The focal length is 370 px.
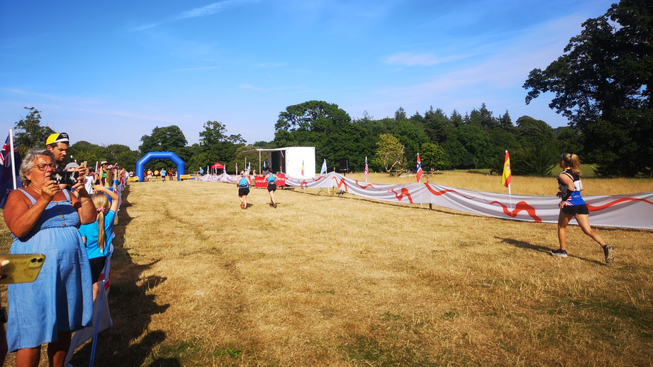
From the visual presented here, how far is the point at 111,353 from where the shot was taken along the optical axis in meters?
3.47

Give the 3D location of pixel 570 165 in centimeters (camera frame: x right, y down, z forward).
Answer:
(432, -32, 648)

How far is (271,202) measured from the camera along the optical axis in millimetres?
15570

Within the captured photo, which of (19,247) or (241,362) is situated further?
(241,362)

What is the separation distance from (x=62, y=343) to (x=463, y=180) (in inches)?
1174

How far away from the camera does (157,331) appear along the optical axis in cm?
397

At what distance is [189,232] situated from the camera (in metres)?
9.98

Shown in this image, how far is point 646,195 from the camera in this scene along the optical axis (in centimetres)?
827

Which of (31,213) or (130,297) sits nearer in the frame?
(31,213)

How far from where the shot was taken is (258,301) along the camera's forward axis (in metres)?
4.78

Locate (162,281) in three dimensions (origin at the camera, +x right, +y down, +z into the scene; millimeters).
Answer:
(-2566, 1526, 5723)

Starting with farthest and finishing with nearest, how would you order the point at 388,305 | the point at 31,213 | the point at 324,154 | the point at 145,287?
the point at 324,154 > the point at 145,287 > the point at 388,305 > the point at 31,213

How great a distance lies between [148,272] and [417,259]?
4701 mm

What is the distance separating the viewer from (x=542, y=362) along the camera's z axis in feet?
10.6

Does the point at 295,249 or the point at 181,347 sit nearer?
the point at 181,347

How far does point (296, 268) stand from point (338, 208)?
8.31m

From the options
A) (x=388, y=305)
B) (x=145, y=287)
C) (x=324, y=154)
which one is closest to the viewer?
(x=388, y=305)

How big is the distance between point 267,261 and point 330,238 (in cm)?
230

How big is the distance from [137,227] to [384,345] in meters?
9.36

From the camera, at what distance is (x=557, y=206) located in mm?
9500

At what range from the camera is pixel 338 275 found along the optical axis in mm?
5848

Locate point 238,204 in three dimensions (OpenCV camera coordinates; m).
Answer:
(-3.94, 0.96, 16.41)

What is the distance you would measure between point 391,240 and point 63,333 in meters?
6.65
